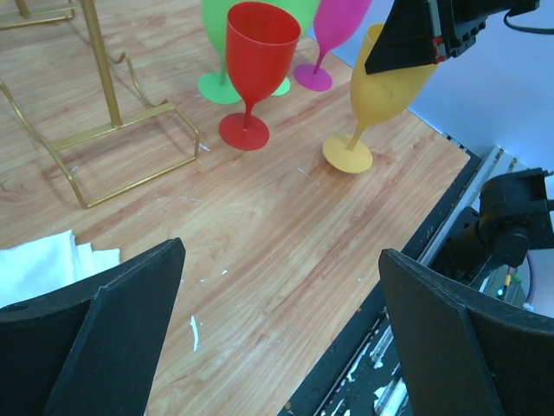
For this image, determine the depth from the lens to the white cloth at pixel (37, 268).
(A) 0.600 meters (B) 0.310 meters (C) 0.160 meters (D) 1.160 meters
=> (B)
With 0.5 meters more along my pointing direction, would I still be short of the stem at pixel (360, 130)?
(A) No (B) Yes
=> (A)
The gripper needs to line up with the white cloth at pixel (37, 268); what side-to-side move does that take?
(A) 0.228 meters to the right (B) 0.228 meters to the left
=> (B)
